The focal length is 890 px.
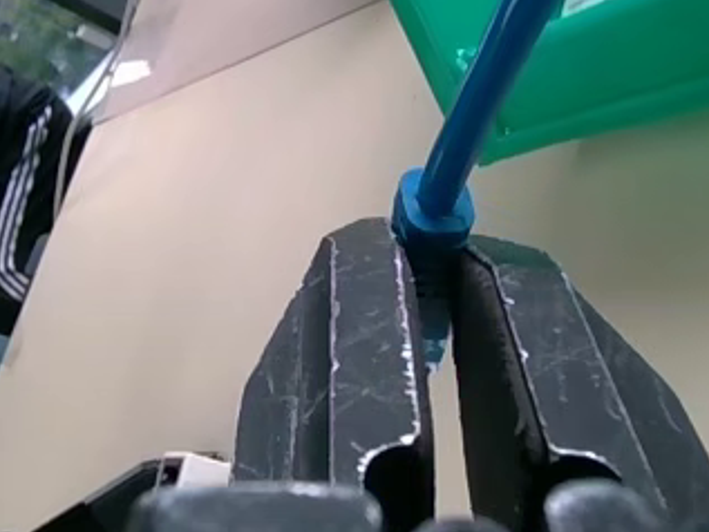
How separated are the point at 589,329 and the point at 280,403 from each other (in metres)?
0.027

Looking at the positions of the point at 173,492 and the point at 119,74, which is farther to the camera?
the point at 119,74

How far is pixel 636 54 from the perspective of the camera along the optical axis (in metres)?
0.190

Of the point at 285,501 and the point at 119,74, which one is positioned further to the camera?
the point at 119,74

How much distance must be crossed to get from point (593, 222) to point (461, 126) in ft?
0.509

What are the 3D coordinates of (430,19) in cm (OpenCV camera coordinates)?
(1.9, -6.2, 21.9)

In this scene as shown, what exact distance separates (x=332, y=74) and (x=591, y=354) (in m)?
0.323

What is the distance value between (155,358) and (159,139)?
0.621ft

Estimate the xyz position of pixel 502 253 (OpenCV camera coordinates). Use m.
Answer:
(0.015, -0.001, 0.089)

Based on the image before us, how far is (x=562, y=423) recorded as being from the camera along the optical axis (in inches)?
2.57

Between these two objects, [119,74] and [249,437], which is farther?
[119,74]

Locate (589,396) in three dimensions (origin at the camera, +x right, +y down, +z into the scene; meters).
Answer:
(0.018, 0.010, 0.068)

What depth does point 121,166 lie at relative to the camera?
1.961 ft

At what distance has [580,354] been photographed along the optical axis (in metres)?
0.072

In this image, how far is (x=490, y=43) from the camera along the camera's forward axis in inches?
3.06

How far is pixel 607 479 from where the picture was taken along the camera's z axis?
6.3cm

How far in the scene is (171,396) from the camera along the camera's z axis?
383 mm

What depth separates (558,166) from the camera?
0.817 feet

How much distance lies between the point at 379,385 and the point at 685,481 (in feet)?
0.075

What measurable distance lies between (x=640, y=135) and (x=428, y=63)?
0.059m

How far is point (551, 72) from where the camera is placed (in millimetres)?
206
